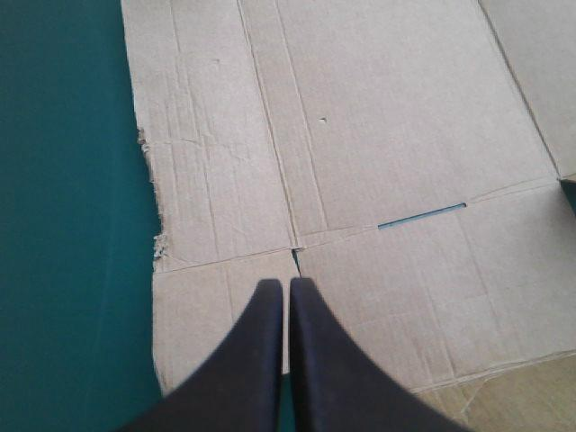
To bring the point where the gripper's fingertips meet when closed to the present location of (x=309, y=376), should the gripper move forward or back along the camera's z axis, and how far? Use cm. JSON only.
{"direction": "back", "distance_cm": 4.7}

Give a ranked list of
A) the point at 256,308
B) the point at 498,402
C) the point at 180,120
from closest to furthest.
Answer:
the point at 256,308
the point at 498,402
the point at 180,120

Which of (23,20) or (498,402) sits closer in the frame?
(498,402)

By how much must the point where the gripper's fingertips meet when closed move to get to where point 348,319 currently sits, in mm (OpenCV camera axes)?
(39, 48, 164)

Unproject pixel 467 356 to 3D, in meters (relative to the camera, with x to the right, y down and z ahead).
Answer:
(0.108, 0.096, 0.265)

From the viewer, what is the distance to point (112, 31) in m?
0.390

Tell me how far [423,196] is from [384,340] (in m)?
0.096

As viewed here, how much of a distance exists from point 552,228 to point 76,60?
1.266 ft

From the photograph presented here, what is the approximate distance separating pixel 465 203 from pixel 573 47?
0.133 metres

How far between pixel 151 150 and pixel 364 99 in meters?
0.165

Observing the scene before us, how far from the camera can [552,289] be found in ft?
0.875

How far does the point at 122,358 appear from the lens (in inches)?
12.00

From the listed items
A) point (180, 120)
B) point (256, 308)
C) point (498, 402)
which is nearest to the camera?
point (256, 308)

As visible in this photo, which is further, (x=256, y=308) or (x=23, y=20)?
(x=23, y=20)

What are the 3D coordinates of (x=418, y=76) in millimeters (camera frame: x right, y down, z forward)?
(97, -85, 322)

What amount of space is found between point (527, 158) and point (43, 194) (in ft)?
1.165

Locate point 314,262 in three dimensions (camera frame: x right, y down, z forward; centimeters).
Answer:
(2.0, 4.6, 29.8)

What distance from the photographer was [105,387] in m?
0.302

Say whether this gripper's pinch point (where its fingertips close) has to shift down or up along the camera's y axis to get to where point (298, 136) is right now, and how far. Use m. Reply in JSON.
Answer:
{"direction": "up", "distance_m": 0.074}

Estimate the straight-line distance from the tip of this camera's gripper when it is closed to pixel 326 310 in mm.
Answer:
24

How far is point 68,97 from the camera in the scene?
0.378 m

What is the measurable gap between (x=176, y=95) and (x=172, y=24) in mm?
70

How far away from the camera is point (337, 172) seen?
1.028 ft

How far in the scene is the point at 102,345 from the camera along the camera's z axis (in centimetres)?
31.1

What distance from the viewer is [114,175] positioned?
0.348 m

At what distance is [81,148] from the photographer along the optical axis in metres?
0.361
